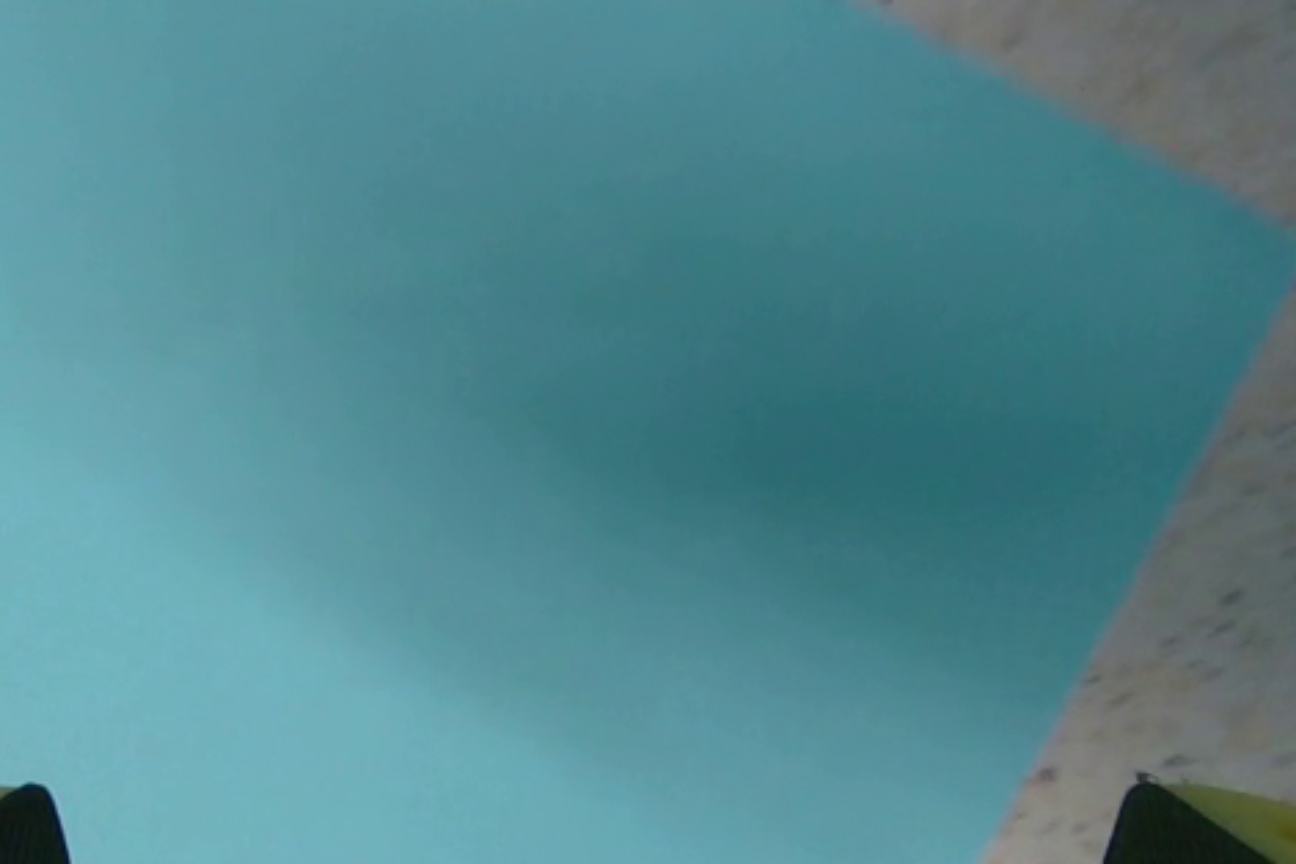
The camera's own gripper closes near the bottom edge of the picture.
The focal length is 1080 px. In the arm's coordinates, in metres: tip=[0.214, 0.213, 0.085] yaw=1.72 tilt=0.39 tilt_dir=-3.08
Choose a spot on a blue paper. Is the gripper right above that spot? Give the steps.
Blue paper: at (482, 414)
Going straight down, the gripper lands at: (564, 631)
Error right in the picture: about -0.012 m
Error up in the picture: about 0.034 m
Picture right, in the arm's axes = (cos(yaw), sin(yaw)) = (cos(1.72), sin(1.72)) = (-0.149, 0.989)
Picture up, in the arm's axes = (-sin(yaw), cos(yaw)) = (-0.989, -0.149)
Move = error right * picture right + error up * picture up = -0.012 * (-0.149, 0.989) + 0.034 * (-0.989, -0.149) = (-0.032, -0.017) m
Goal = tip + move = (0.214, 0.213) + (-0.032, -0.017) = (0.182, 0.196) m
Length of the move = sqrt((-0.032)^2 + (-0.017)^2) = 0.036 m
Lined up (within 0.02 m)? 0.036 >= 0.02, so no
